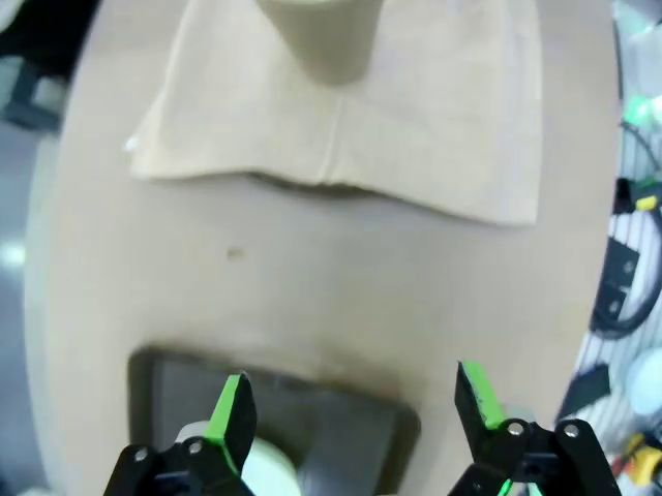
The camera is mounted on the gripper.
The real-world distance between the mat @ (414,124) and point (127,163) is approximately 11 in.
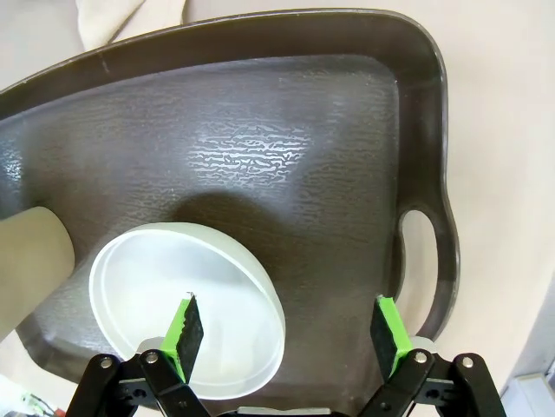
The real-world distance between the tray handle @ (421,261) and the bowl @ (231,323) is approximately 5 in.
